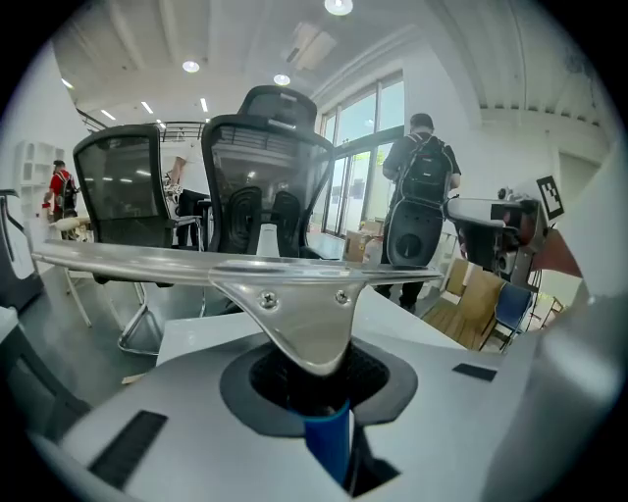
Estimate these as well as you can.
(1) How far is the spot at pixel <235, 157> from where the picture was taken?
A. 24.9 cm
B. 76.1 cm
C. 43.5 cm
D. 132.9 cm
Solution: C.
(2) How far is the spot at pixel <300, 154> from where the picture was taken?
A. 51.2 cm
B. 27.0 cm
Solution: A.
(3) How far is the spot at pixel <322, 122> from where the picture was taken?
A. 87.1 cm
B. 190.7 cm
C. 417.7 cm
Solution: C.
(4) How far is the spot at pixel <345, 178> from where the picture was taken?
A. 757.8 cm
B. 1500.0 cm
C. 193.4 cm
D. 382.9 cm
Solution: D.
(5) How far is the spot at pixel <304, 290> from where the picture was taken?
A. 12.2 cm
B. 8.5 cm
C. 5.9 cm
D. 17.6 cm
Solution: B.
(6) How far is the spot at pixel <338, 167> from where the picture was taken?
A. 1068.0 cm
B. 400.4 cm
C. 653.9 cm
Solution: B.
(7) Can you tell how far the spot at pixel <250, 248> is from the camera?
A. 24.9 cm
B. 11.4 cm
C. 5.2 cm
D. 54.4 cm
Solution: D.
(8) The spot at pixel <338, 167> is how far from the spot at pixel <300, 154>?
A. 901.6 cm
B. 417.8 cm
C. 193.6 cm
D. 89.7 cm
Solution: B.
